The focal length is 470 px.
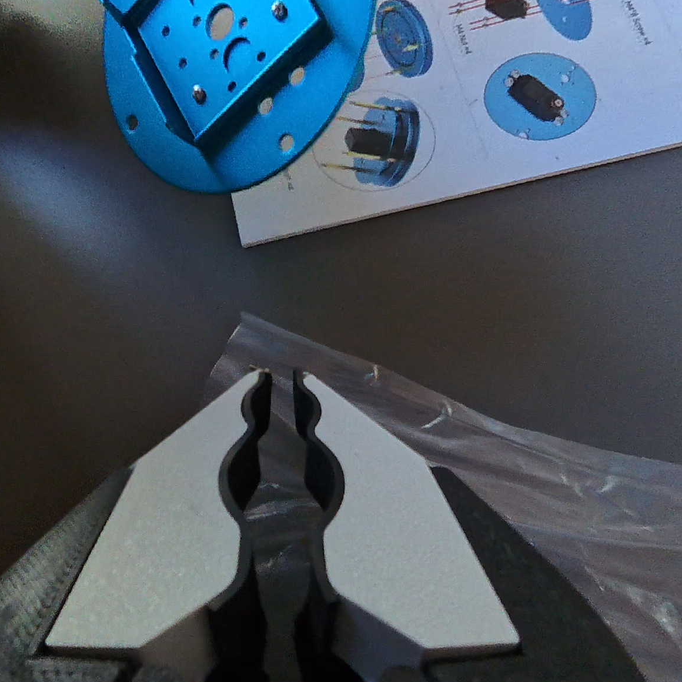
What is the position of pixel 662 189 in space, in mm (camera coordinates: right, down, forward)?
(110, -48, 194)

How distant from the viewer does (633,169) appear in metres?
0.198

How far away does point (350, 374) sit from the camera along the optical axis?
0.163 meters

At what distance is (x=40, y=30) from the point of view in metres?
0.224

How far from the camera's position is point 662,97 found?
21.0 cm

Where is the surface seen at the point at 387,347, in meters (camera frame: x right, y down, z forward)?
(0.014, 0.005, 0.168)

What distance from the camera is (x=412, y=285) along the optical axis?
17.8 cm

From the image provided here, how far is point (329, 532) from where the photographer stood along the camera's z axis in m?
0.076

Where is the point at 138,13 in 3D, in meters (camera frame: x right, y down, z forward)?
(-0.057, -0.086, 0.142)

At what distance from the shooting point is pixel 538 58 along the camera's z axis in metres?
0.217

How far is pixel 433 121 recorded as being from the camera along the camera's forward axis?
0.206 meters

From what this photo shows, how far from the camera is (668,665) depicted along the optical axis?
11.9 cm
